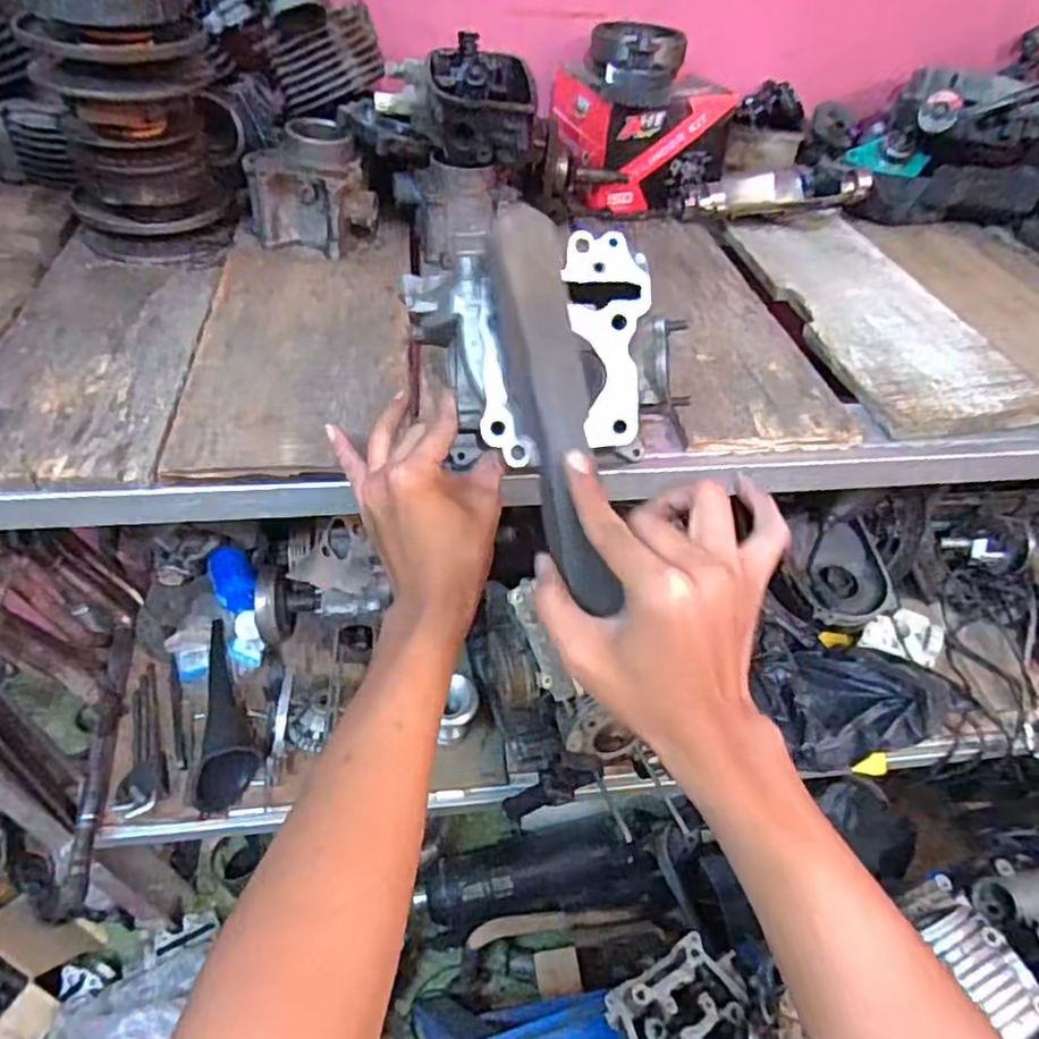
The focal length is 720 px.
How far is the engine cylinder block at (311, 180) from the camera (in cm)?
70.1
